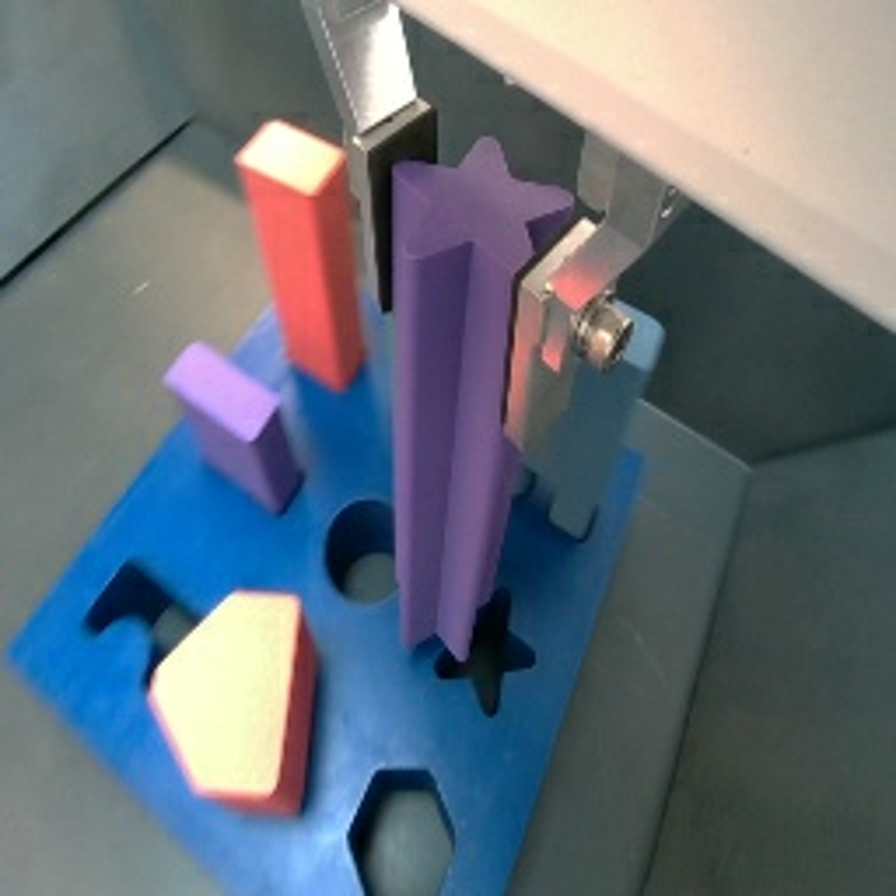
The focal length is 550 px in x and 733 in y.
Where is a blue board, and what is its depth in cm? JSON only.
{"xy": [379, 705], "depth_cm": 24.0}
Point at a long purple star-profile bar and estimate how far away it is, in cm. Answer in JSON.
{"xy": [463, 239], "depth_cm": 11.9}
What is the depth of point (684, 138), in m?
0.068
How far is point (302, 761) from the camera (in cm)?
21.5
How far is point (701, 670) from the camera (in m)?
0.293
